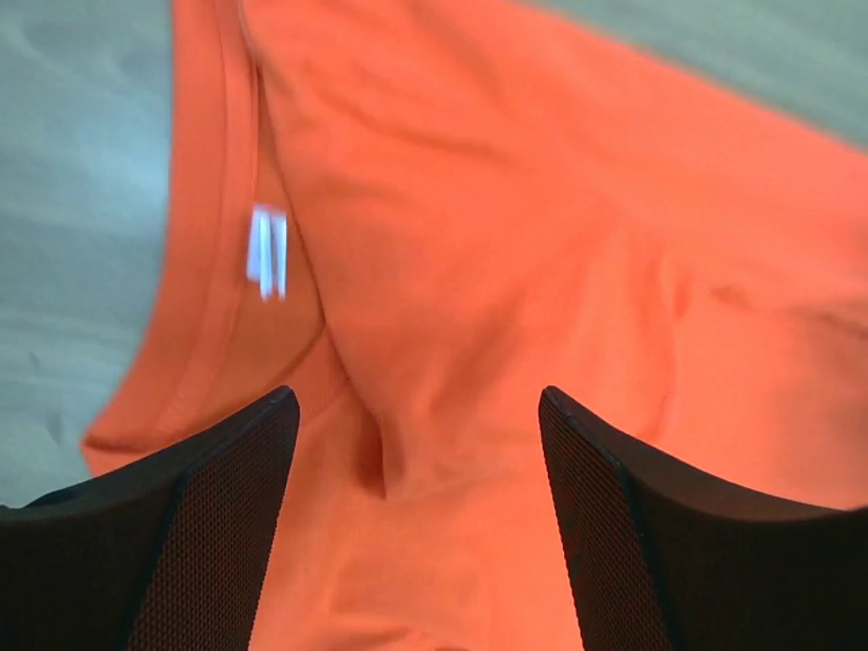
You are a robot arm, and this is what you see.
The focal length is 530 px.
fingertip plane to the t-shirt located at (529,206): 102 mm
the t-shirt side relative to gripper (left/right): right
